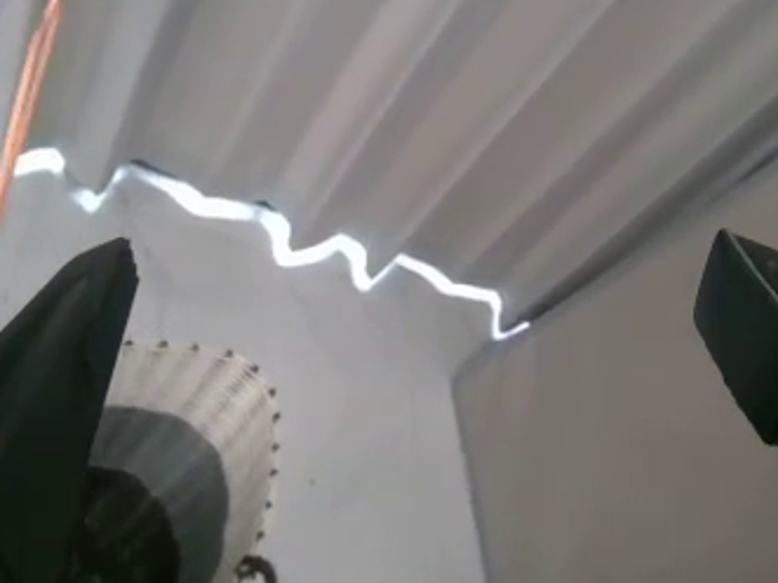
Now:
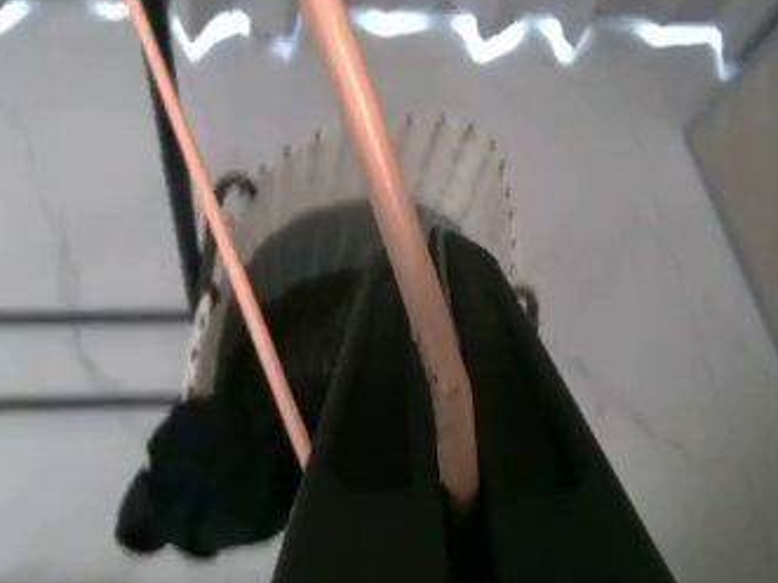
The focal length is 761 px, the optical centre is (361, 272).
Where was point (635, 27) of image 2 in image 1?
[429, 274]
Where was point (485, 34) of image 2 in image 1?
[294, 245]
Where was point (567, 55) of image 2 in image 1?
[364, 284]
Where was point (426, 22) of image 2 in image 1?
[241, 213]
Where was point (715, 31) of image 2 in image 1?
[496, 296]
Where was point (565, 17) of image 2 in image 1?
[370, 251]
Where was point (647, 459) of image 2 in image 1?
out of view
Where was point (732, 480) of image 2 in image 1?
out of view
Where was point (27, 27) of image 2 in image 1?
out of view
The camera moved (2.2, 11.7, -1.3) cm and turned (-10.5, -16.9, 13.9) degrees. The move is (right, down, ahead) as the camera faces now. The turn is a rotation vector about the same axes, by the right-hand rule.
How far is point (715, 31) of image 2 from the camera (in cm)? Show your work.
Match in image 1: (496, 296)
Lens distortion: small
With the camera's turn undone = (496, 296) rotated by (10.5, 16.9, -13.9) degrees = (735, 84)
Disparity in y = 84 − 31 = 53 px
Pixels from centre = 84 − 272 = -188 px
Depth = (focal length × move down − pixels from centre × move ahead) ÷ disparity = (761 × 11.7 − (-188) × (-1.3)) ÷ 53 = (8903.7 − 244.4) ÷ 53 = 8659.3 ÷ 53 = 163.4 cm
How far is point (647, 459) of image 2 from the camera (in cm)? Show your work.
Match in image 1: out of view, so can't triangulate
Depth by eye ≈ 120.8 cm
